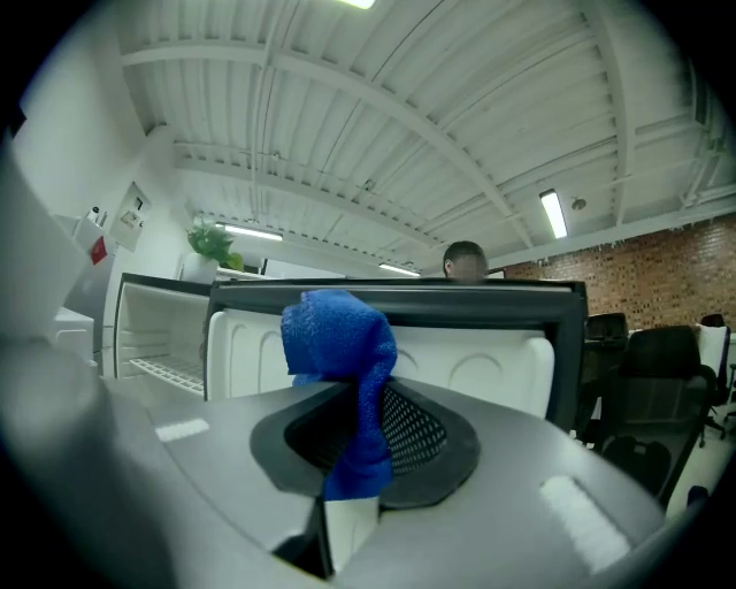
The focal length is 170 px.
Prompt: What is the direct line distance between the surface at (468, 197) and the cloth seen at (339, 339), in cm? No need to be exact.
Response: 266 centimeters

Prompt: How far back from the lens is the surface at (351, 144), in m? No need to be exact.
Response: 1.48 meters

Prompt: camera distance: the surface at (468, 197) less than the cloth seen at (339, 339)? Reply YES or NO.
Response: NO

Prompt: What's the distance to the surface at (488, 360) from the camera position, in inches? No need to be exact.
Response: 4 inches

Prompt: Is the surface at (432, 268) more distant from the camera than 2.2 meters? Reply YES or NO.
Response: YES

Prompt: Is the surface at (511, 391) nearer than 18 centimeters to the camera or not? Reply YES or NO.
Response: YES

